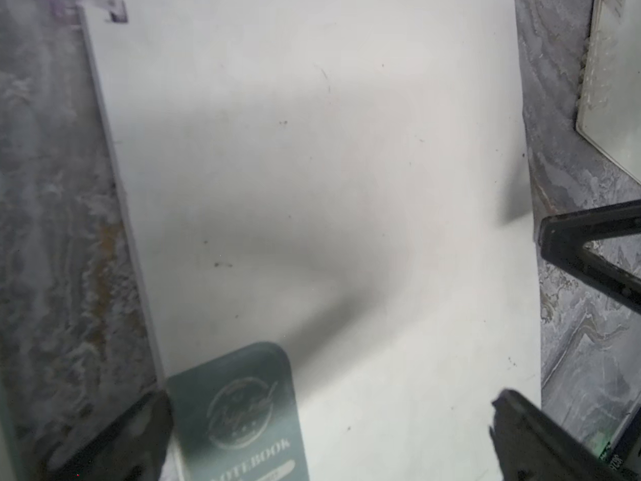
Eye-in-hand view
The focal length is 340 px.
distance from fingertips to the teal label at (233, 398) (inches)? around 1.4 in
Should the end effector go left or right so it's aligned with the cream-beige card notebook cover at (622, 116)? right
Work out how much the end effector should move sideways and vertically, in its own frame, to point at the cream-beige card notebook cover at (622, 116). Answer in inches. 8.4 in right, 1.4 in up
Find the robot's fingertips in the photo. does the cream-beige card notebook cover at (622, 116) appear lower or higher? higher
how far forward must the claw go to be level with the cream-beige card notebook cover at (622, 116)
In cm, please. around 19.4 cm
